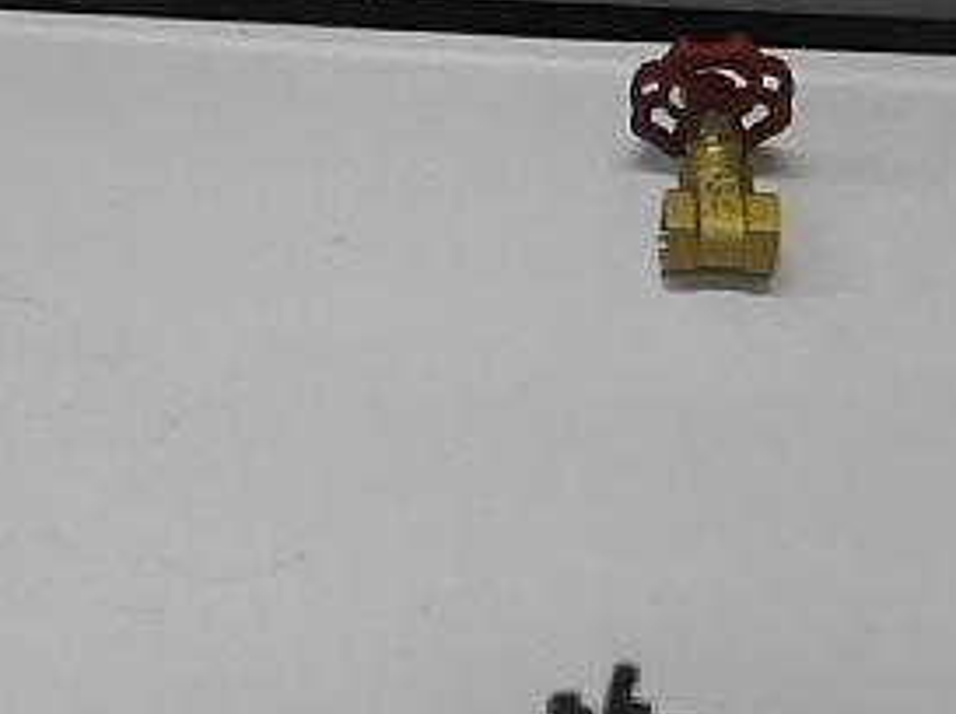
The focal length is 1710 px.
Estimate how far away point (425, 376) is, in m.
0.48
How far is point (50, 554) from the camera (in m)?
0.42
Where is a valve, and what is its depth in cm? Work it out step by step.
Pixel: (712, 99)
Endpoints: (712, 40), (712, 271)
Span in pixels = 271 - 40 = 231 px
Actual span ~ 7.3 cm
Distance from the camera = focal length * actual span / span in pixels = 1710 * 7.3 / 231 = 54.0 cm
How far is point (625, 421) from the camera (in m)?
0.47
